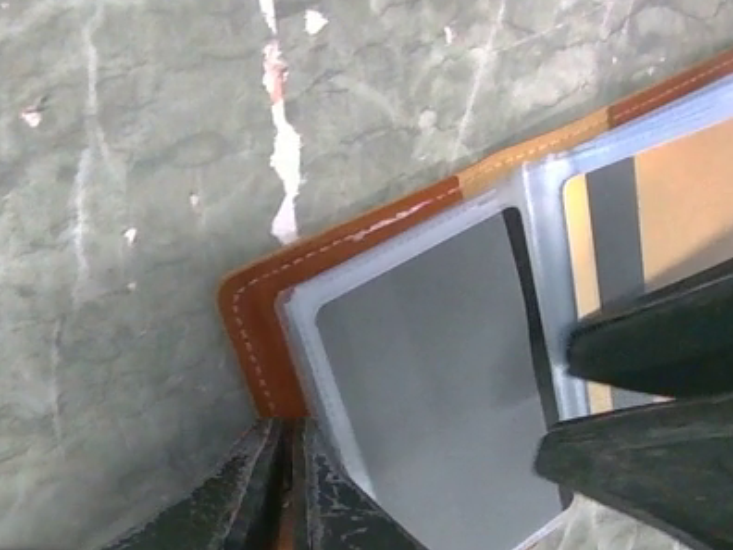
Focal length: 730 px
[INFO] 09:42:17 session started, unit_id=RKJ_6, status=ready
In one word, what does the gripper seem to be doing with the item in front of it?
Grasping
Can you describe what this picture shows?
Dark gripper fingers reach over an open brown card holder with clear plastic sleeves, lying on a worn grey-green surface.
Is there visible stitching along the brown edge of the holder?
Yes, a line of light stitching runs along the brown edge.
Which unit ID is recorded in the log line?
RKJ_6
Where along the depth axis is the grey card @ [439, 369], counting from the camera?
161 mm.
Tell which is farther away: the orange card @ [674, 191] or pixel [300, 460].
The orange card @ [674, 191].
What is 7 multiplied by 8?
Seven multiplied by eight is 56.
